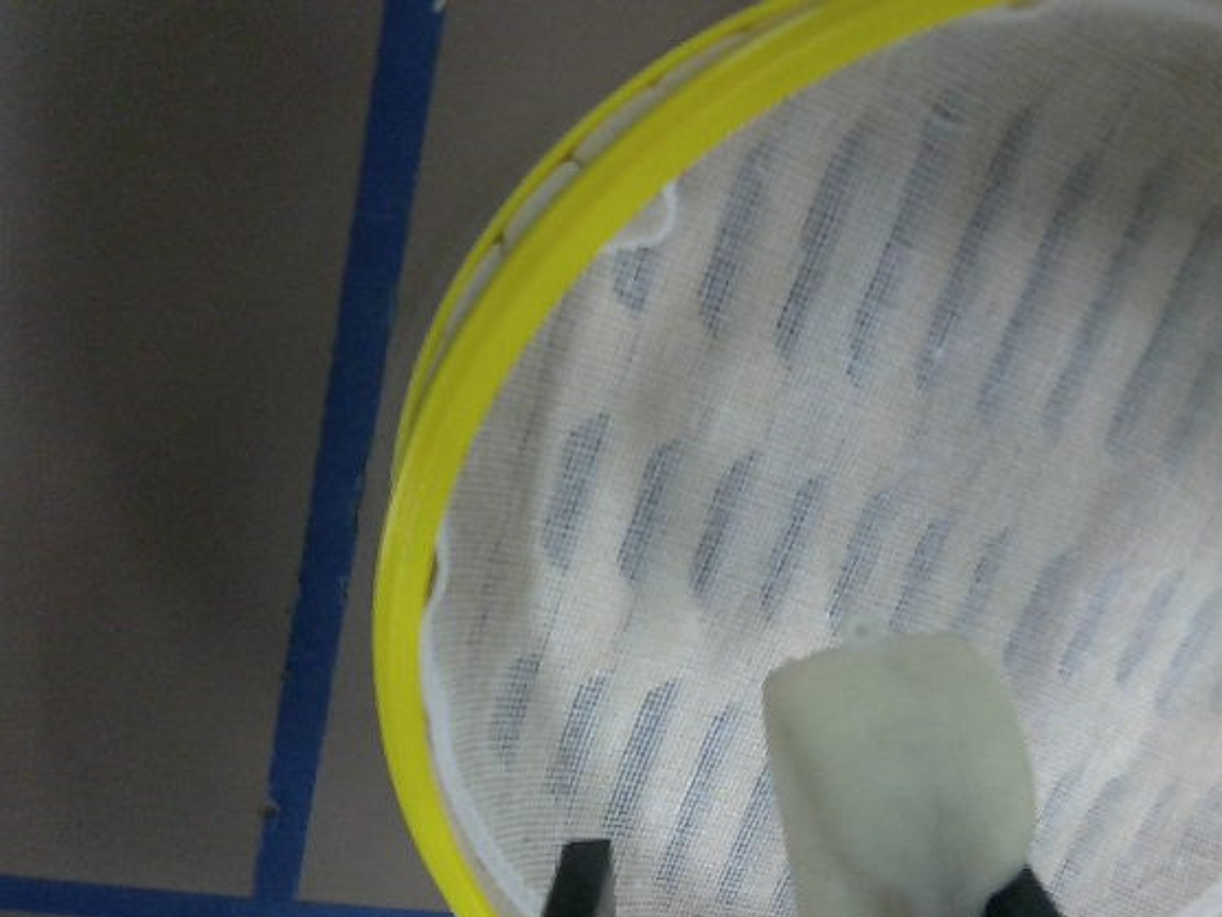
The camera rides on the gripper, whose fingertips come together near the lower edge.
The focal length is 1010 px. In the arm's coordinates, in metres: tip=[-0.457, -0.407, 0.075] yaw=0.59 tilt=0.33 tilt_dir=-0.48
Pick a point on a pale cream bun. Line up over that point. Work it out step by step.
Pale cream bun: pixel (900, 799)
Going straight down, the gripper lands at: (786, 894)
Offset right in the picture ≈ 0.014 m
Offset up in the picture ≈ 0.024 m
Picture right, in the arm's axes = (cos(yaw), sin(yaw)) = (cos(0.59), sin(0.59)) = (0.831, 0.556)
Picture up, in the arm's axes = (-sin(yaw), cos(yaw)) = (-0.556, 0.831)
Move = offset right × picture right + offset up × picture up = 0.014 × (0.831, 0.556) + 0.024 × (-0.556, 0.831) = (-0.002, 0.028) m
New position = tip + move = (-0.457, -0.407) + (-0.002, 0.028) = (-0.459, -0.379) m
Distance to move = √((-0.002)² + 0.028²) = 0.028 m
Already lined up (within 0.02 m)? 0.028 ≥ 0.02, so no
